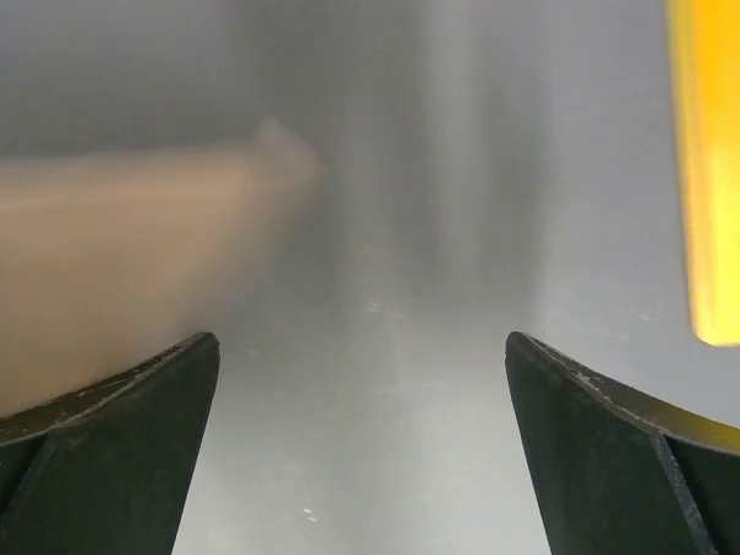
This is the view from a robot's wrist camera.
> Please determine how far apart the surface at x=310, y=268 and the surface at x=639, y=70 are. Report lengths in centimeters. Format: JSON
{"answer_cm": 13.1}
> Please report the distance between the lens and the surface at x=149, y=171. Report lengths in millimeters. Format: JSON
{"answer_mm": 191}
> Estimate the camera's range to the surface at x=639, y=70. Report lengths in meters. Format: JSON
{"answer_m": 0.150}
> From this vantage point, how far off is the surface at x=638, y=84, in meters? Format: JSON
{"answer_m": 0.151}
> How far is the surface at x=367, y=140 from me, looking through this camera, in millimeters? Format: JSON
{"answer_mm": 172}
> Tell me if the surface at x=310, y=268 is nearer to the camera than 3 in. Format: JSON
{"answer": false}
